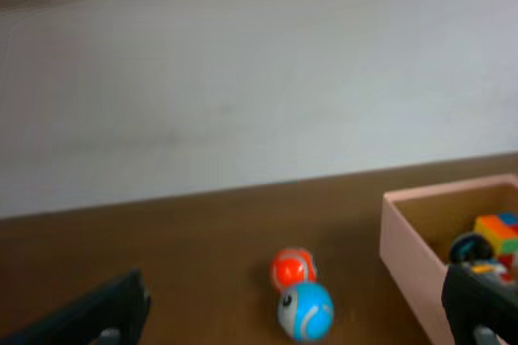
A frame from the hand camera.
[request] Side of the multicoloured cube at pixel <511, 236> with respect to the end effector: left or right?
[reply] right
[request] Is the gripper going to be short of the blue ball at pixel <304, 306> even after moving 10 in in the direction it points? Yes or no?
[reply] No
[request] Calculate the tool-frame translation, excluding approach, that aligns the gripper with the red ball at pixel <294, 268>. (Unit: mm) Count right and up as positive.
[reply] [-5, -189]
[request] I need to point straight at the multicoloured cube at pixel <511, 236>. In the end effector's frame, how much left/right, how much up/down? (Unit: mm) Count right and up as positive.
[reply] [267, -168]
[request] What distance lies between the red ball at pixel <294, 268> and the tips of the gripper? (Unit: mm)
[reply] 281
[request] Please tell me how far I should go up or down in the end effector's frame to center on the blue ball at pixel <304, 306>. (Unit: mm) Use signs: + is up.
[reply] -185
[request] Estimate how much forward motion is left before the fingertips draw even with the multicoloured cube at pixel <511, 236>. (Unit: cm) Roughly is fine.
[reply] 24
